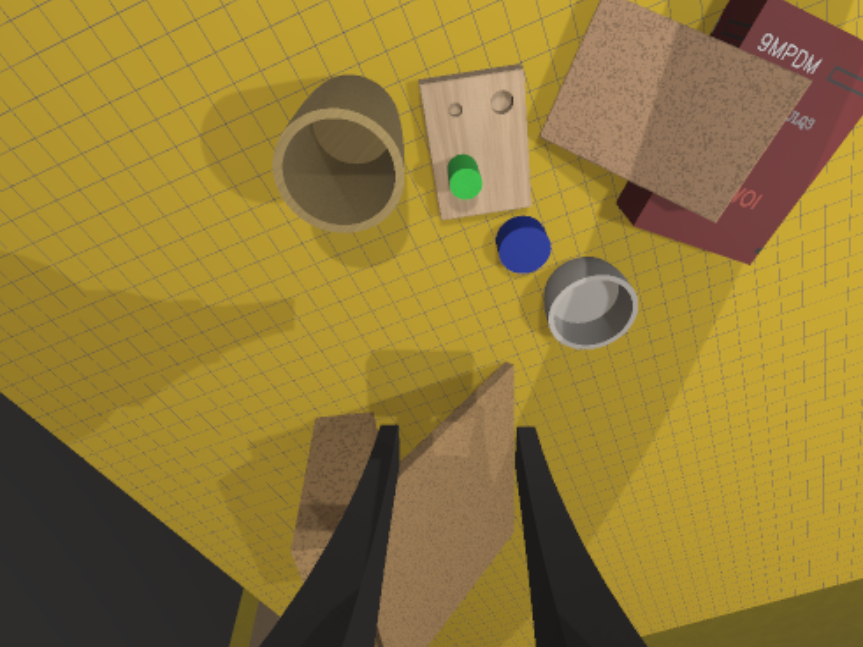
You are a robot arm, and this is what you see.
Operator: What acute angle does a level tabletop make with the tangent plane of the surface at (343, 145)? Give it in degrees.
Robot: about 0°
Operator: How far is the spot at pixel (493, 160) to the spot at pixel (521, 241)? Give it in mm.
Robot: about 44 mm
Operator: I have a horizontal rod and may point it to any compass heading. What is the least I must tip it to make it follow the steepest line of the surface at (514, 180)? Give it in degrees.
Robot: about 0°
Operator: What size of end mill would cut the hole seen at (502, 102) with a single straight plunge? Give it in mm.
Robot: about 10 mm
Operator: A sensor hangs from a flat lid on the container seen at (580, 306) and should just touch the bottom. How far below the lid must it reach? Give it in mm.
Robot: about 19 mm
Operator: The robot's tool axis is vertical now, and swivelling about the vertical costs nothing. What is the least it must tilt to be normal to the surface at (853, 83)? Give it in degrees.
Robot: about 0°
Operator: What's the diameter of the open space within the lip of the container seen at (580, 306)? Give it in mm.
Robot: about 43 mm
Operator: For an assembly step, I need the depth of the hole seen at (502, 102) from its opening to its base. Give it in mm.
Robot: about 6 mm
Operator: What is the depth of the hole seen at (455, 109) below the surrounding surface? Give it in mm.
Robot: about 4 mm
